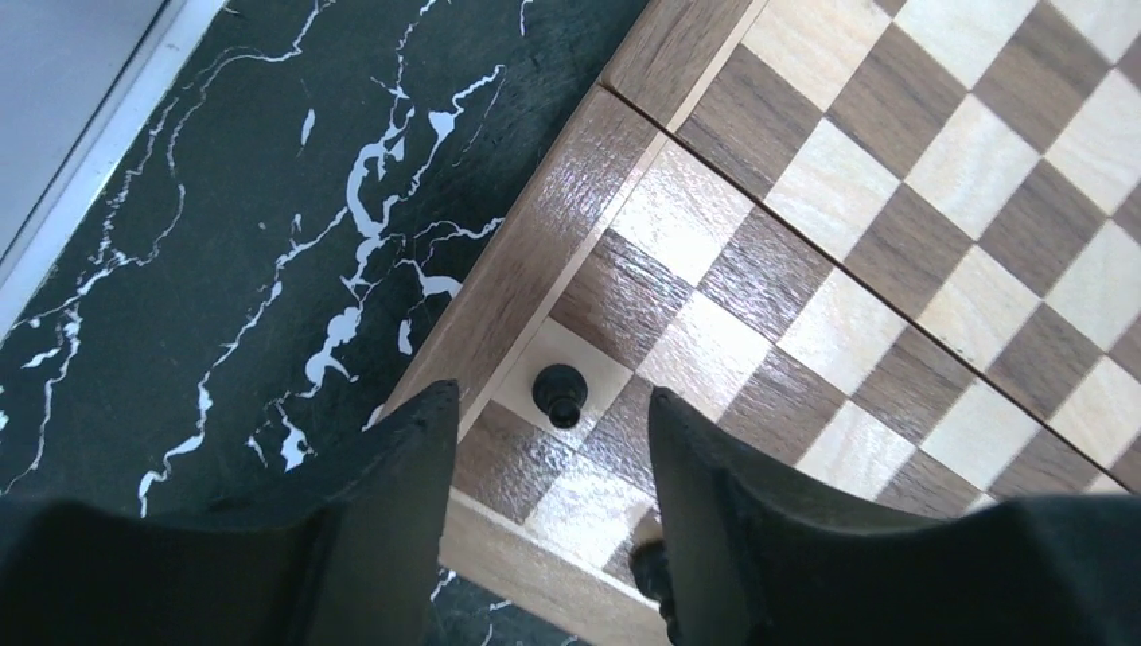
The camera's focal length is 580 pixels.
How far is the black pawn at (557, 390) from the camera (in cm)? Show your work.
True size ~ 1.6 cm
Edges: (540, 373), (579, 412)
Apparent size = sqrt((579 - 540)**2 + (412 - 373)**2) = 55 px
Depth = focal length * true size / apparent size = 580 * 1.6 / 55 = 16.9 cm
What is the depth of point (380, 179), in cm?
17.6
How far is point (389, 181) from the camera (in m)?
0.176
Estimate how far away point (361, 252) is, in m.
0.181
